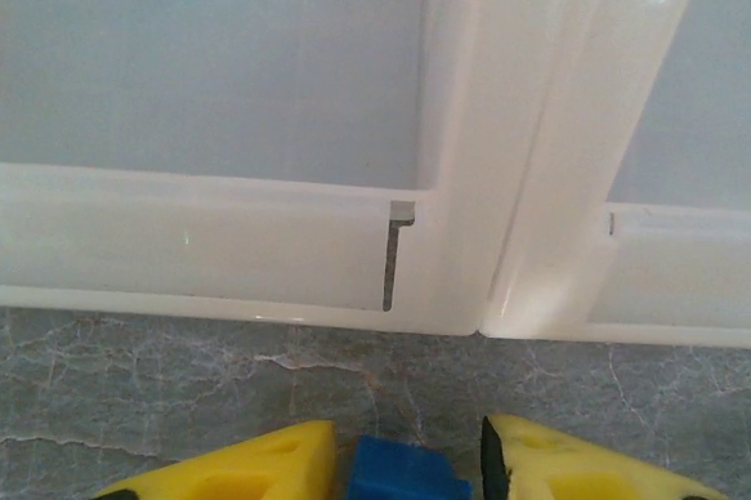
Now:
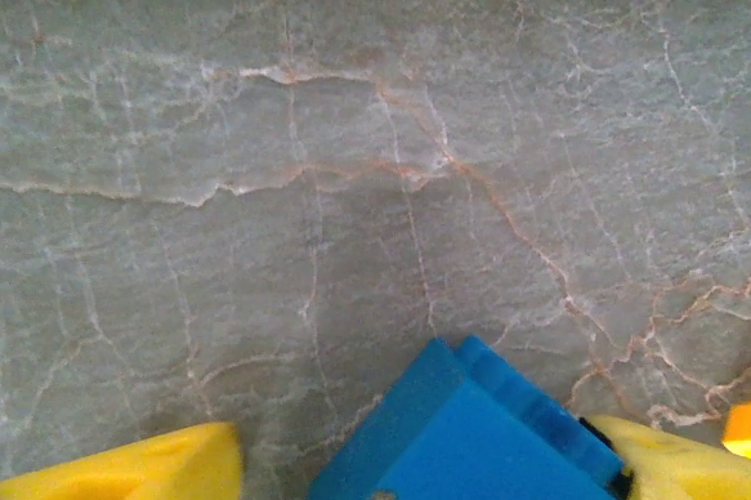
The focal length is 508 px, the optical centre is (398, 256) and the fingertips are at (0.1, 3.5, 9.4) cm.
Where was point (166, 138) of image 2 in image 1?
[188, 407]
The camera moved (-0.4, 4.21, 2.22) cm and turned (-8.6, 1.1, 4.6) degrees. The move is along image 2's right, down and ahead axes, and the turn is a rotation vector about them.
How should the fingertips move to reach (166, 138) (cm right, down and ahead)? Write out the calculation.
Same point in image 1: (188, 407)
Lens distortion: small
With the camera's turn undone = (188, 407) rotated by (8.6, -1.1, -4.6) degrees = (193, 344)
Shift in y = 344 − 138 = 206 px
Pixels from centre = 344 − 256 = 88 px
Depth = (focal length × move down − pixels from centre × move ahead) ÷ shift = (508 × 4.21 − 88 × 2.22) ÷ 206 = (2138.68 − 195.36) ÷ 206 = 1943.32 ÷ 206 = 9.4 cm
Right of the camera = (x − centre x) × depth ÷ focal length = (166 − 398) × 9.4 ÷ 508 = -4.3 cm
Down from the camera = (y − centre y) × depth ÷ focal length = (138 − 256) × 9.4 ÷ 508 = -2.2 cm
From the fingertips = (right, down, depth) − fingertips = (-4.3, -2.2, 9.4) − (0.1, 3.5, 9.4) = (-4.4, -5.7, 0.0) cm
Between the fingers? no
